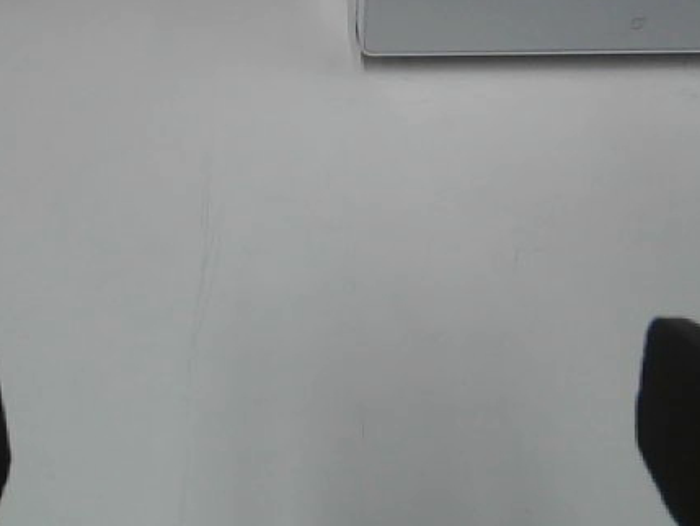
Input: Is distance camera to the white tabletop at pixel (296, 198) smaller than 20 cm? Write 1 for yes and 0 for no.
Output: 0
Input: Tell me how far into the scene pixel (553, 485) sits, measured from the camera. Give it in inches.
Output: Approx. 14.8 in.
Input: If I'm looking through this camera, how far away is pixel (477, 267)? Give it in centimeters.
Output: Approx. 44.4 cm.
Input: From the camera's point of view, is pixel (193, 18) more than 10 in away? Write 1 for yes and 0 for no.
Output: 1
